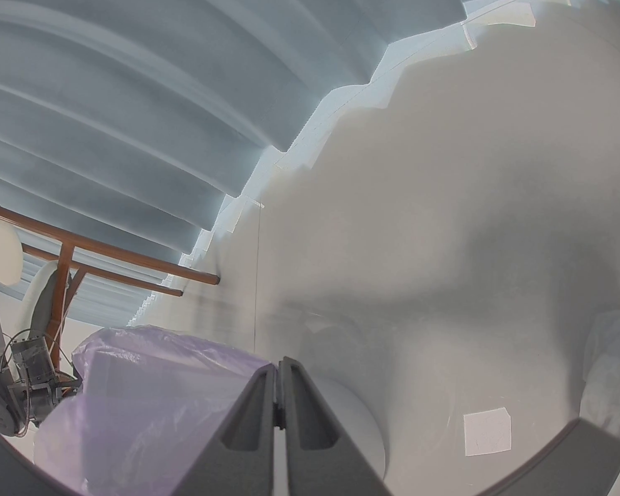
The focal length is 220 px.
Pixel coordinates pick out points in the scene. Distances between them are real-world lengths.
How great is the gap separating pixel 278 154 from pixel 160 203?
356mm

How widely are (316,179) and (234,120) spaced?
26.3cm

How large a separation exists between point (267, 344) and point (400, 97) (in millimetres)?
456

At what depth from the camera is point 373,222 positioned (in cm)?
27.0

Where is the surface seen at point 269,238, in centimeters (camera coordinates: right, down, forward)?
(-8.0, -2.0, 42.3)

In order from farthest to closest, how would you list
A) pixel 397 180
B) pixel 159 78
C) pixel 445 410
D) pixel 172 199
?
1. pixel 172 199
2. pixel 159 78
3. pixel 397 180
4. pixel 445 410

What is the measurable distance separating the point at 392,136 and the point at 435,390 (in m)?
0.32

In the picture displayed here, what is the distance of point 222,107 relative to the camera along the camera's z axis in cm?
34.7

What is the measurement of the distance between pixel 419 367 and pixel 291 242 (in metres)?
0.27

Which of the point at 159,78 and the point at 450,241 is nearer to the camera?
the point at 450,241

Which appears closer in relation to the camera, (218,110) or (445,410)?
(445,410)

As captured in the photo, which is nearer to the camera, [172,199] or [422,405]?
[422,405]

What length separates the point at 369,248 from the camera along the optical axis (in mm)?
263

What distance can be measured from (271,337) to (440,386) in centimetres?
24.9

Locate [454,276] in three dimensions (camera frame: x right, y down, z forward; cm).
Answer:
(13.9, 2.6, 18.7)

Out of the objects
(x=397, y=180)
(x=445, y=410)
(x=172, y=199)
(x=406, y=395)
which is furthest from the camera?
(x=172, y=199)

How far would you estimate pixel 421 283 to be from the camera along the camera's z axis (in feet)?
0.68

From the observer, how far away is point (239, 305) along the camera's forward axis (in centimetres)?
42.2

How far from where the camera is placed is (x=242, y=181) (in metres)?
0.53

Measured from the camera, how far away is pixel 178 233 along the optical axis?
0.68 m

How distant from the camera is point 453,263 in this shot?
0.19 m

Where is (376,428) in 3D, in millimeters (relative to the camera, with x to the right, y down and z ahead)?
(73, 181, 174)

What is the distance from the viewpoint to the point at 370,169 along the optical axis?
0.981 feet
